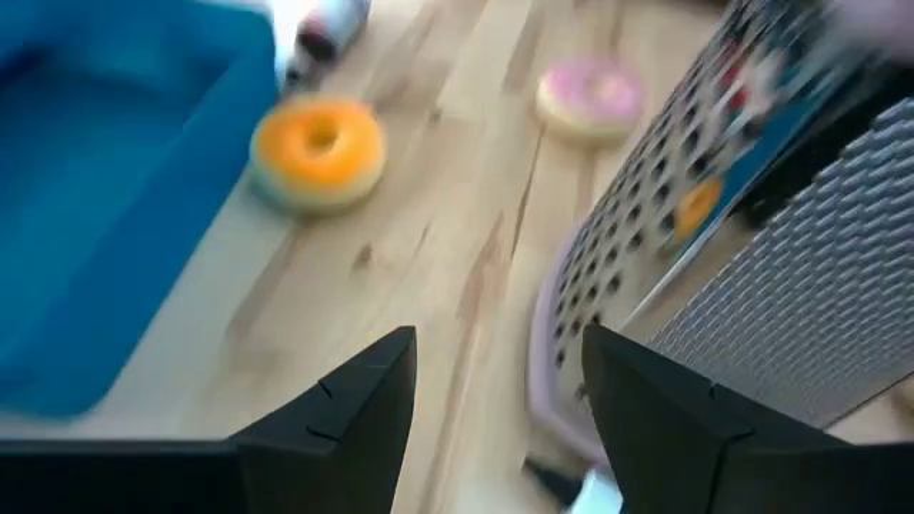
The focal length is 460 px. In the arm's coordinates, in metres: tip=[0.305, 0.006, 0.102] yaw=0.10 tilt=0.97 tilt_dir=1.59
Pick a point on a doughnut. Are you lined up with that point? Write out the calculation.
Doughnut: pixel (319, 137)
Where the gripper would land if lowered straight down: (452, 456)
Error right in the image ≈ -0.087 m
Error up in the image ≈ 0.181 m
Image right, in the arm's axes = (cos(yaw), sin(yaw)) = (cos(0.10), sin(0.10)) = (0.995, 0.100)
Image up, in the arm's axes = (-sin(yaw), cos(yaw)) = (-0.100, 0.995)
Move = error right × image right + error up × image up = -0.087 × (0.995, 0.100) + 0.181 × (-0.100, 0.995) = (-0.105, 0.171) m
Goal = tip + move = (0.305, 0.006) + (-0.105, 0.171) = (0.200, 0.177) m
Distance to move = √((-0.105)² + 0.171²) = 0.201 m
Lined up (within 0.02 m)? 0.201 ≥ 0.02, so no
